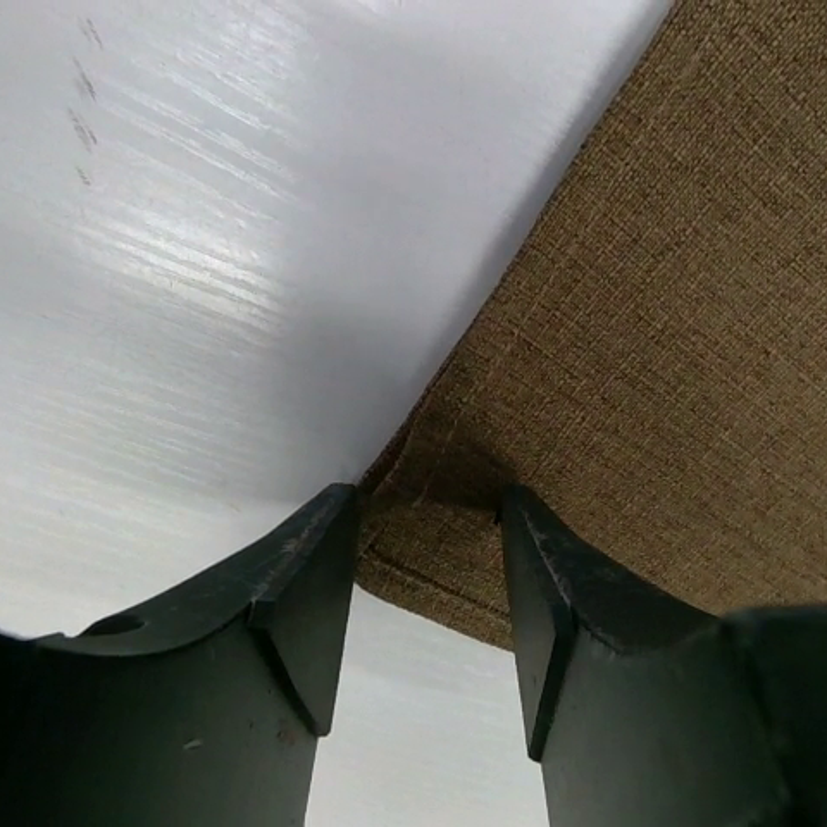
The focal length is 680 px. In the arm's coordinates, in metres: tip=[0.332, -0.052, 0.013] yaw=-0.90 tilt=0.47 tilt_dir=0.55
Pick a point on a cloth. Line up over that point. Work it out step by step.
Cloth: pixel (731, 354)
Where the gripper would land: (427, 494)
Gap right in the picture ≈ 0.064 m
Gap up in the picture ≈ 0.032 m
Picture right, in the arm's axes = (cos(yaw), sin(yaw)) = (cos(-0.90), sin(-0.90)) = (0.622, -0.783)
Picture up, in the arm's axes = (-sin(yaw), cos(yaw)) = (0.783, 0.622)
Move = gap right × picture right + gap up × picture up = 0.064 × (0.622, -0.783) + 0.032 × (0.783, 0.622) = (0.065, -0.030) m
Target = tip + move = (0.332, -0.052) + (0.065, -0.030) = (0.397, -0.082) m
Length of the move = √(0.065² + (-0.030)²) = 0.072 m
Lined up before the move (within 0.02 m)? 0.072 ≥ 0.02, so no
